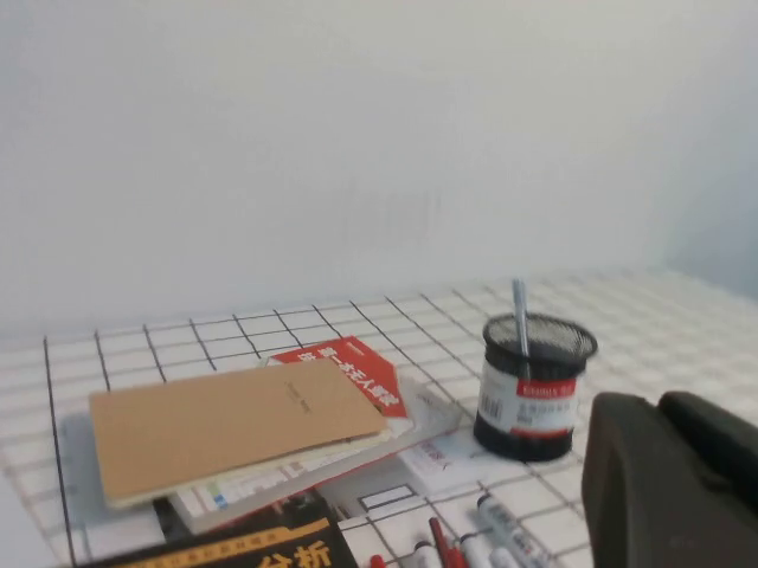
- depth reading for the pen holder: 54.2 cm
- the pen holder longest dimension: 12.1 cm
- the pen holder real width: 7.4 cm
